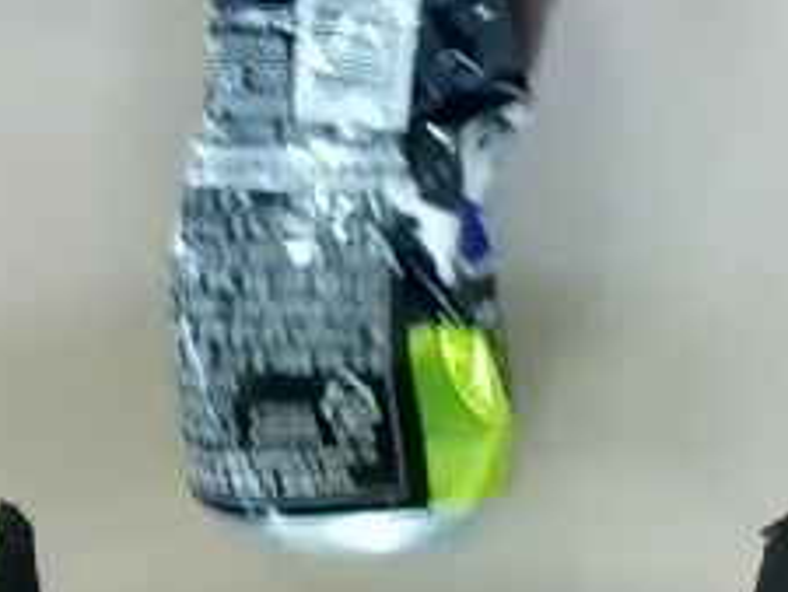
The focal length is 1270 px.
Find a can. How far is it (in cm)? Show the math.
Position in the image: (355, 201)
Edge pixels: (192, 154), (492, 178)
Size in the image = √((492 − 192)² + (178 − 154)²) = 301 px
Real size ≈ 4.3 cm
Distance from the camera = focal length × real size / size in the image = 1270 × 4.3 / 301 = 18.1 cm
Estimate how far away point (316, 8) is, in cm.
16.8
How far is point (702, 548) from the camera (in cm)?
23.0
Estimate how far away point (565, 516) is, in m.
0.227
